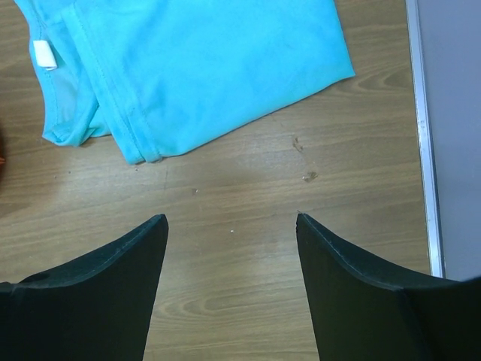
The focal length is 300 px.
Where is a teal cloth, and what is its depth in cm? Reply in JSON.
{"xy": [189, 68], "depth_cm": 29.7}
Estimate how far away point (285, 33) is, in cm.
28.9
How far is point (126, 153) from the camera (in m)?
0.297
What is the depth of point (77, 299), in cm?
6.7
